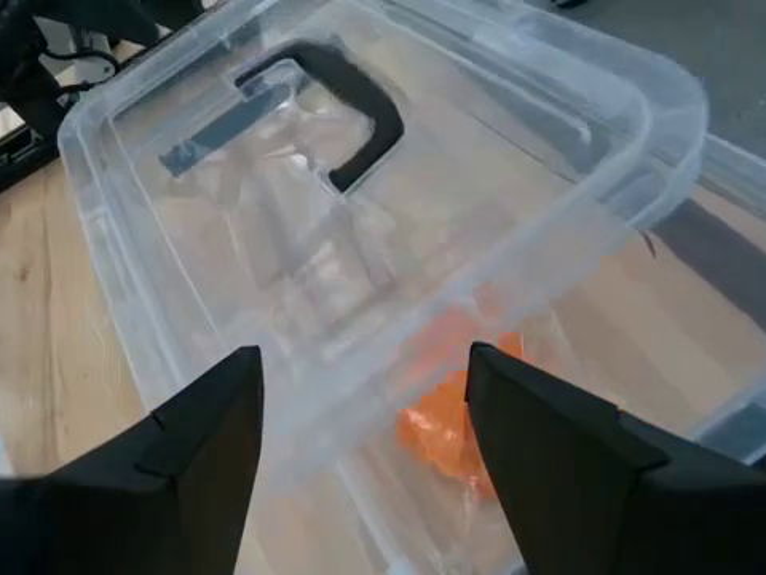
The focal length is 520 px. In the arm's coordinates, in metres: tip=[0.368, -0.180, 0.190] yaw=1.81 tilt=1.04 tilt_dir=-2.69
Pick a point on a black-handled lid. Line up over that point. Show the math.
Black-handled lid: at (351, 112)
Spot straight below the gripper: (472, 544)
Offset right in the picture ≈ -0.040 m
Offset up in the picture ≈ 0.335 m
Picture right, in the arm's axes = (cos(yaw), sin(yaw)) = (cos(1.81), sin(1.81)) = (-0.237, 0.972)
Picture up, in the arm's axes = (-sin(yaw), cos(yaw)) = (-0.972, -0.237)
Move = offset right × picture right + offset up × picture up = -0.040 × (-0.237, 0.972) + 0.335 × (-0.972, -0.237) = (-0.316, -0.118) m
New position = tip + move = (0.368, -0.180) + (-0.316, -0.118) = (0.052, -0.298) m
Distance to move = √((-0.316)² + (-0.118)²) = 0.337 m
Lined up to begin with (within 0.02 m)? 0.337 ≥ 0.02, so no
